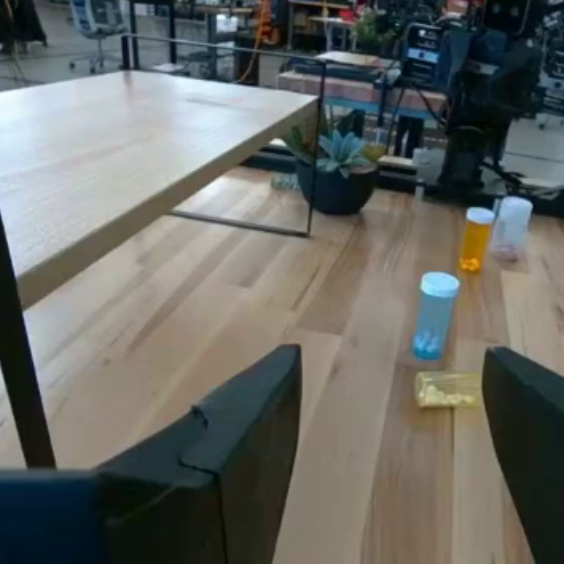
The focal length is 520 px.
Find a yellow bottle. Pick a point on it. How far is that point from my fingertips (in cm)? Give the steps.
Where the fingertips would meet: pixel (403, 372), depth ≈ 11.0 cm
Yellow bottle: pixel (477, 215), depth ≈ 51.1 cm
Ahead = object depth - fingertip depth = 51.1 - 11.0 = 40.1 cm
Right of the fingertips ≈ 11.0 cm
Down from the fingertips ≈ -8.4 cm
Straight-line distance = √(ahead² + right² + down²) = √(40.1² + 11.0² + (-8.4)²) = 42.4 cm
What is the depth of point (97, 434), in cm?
29.5
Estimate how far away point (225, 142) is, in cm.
31.8
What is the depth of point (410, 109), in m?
1.721
